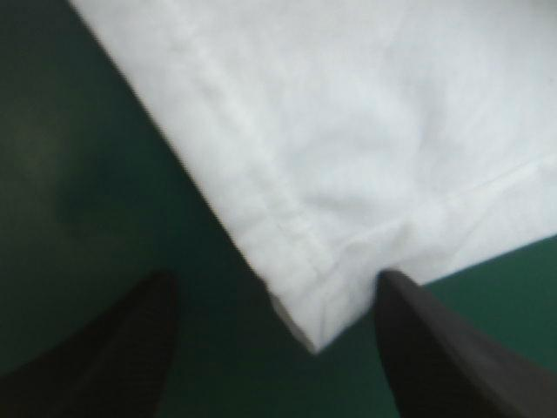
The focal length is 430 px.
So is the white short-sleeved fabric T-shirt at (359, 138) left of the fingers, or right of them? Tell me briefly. right
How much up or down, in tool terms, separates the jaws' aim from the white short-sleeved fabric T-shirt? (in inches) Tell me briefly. Around 1.8 inches up, I think.
